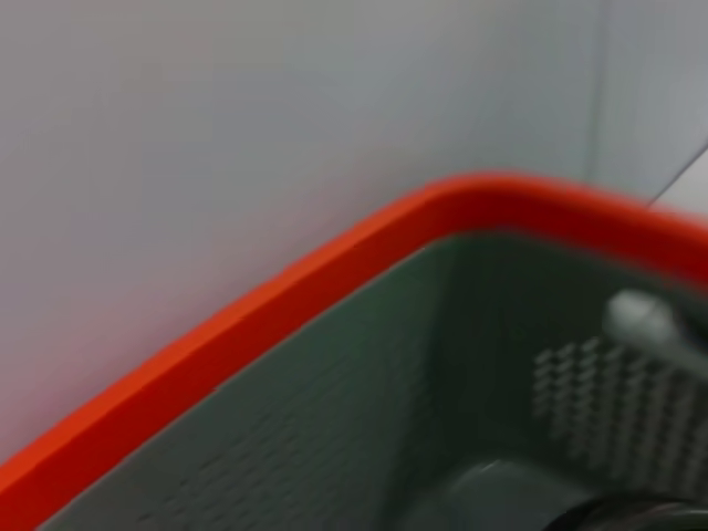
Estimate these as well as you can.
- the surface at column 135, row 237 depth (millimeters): 226
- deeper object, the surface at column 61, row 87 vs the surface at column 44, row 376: surface at column 44, row 376
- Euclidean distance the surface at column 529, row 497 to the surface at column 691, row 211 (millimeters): 302
